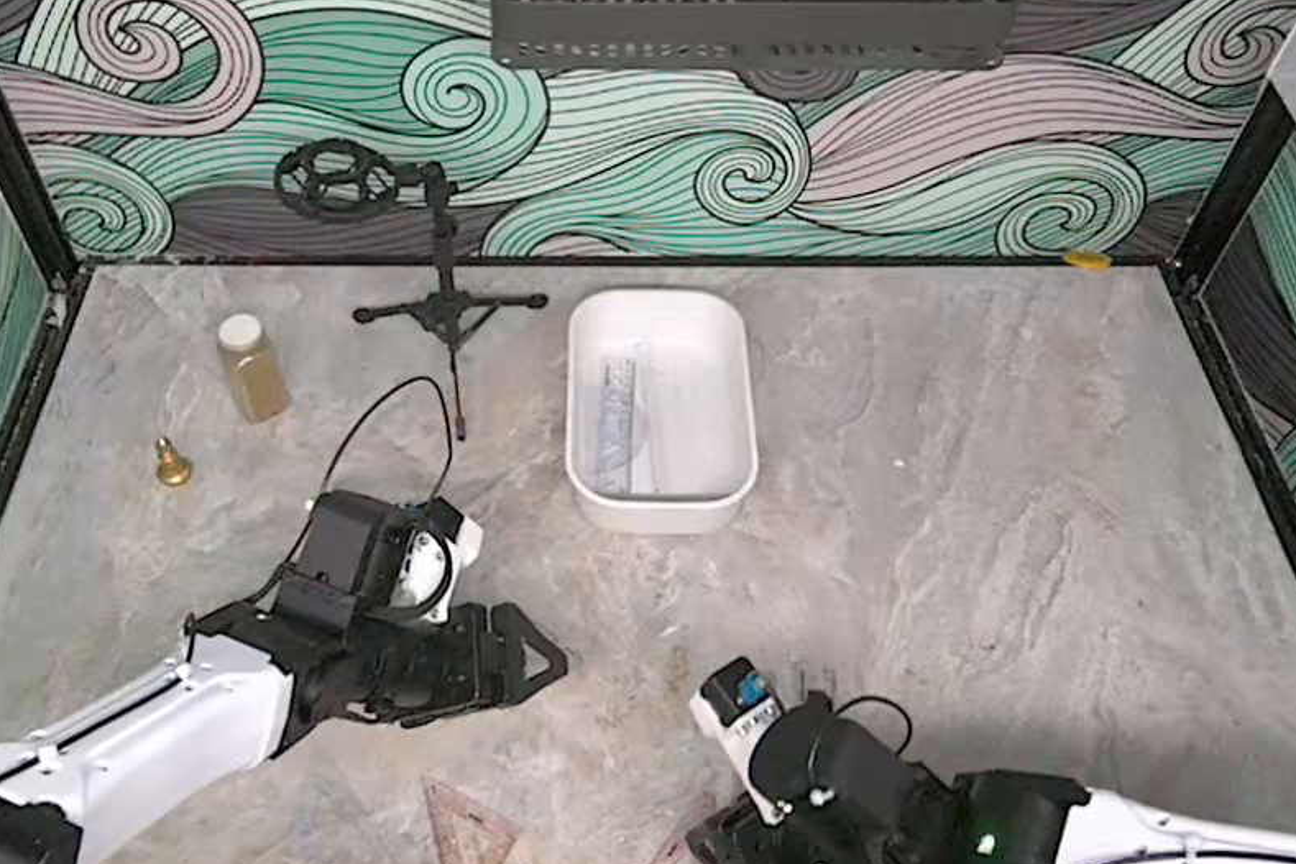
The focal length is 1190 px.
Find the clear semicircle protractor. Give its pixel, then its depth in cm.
(620, 418), 110.7 cm
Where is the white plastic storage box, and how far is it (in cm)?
(664, 383), 113.6 cm
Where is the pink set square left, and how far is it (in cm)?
(473, 846), 85.6 cm
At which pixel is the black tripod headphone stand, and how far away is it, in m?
(339, 179), 0.955 m
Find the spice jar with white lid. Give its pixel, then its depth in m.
(260, 393), 1.087 m
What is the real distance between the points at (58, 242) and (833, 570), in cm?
83.8
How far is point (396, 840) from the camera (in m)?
0.863
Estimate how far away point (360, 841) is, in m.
0.860
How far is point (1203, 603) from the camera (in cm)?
99.1
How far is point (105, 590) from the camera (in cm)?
100.2
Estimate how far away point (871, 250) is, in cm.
127.2
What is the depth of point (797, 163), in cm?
120.1
